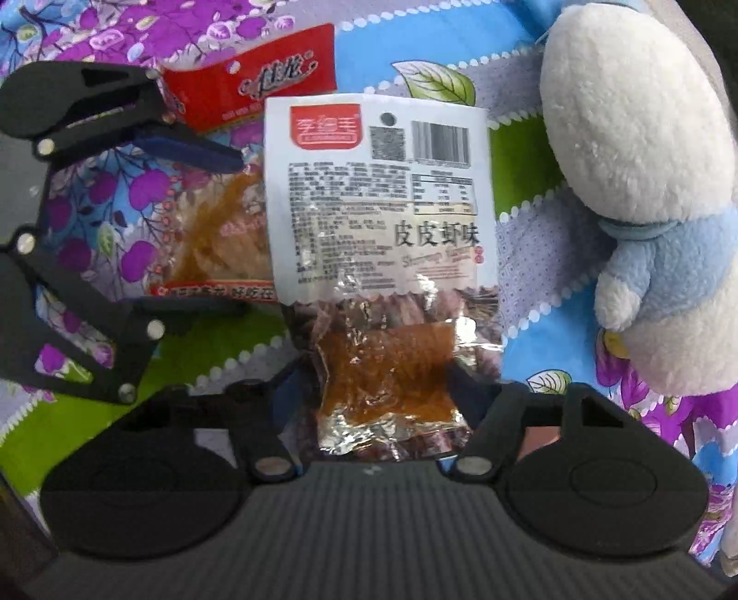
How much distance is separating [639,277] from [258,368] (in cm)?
19.0

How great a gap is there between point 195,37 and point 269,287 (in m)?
0.16

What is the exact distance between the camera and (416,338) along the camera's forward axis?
0.502 feet

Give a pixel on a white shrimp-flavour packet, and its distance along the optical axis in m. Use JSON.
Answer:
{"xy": [382, 208], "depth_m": 0.153}

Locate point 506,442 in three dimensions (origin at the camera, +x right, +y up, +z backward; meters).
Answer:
(0.028, -0.033, -0.063)

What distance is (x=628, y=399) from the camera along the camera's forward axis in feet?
0.59

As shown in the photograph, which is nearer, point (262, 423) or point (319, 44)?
point (262, 423)

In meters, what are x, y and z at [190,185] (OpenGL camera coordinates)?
(-0.094, 0.051, -0.151)

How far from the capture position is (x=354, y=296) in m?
0.15

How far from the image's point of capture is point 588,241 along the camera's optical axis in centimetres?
18.1

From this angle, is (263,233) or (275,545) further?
(263,233)

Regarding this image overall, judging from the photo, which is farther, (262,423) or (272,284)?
(272,284)

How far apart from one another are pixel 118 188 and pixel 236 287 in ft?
0.31

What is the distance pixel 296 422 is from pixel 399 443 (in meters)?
0.05

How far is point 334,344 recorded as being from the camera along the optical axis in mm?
144

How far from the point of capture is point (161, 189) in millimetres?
149

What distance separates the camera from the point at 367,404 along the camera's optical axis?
13.9cm

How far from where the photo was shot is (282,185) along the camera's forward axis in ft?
0.47
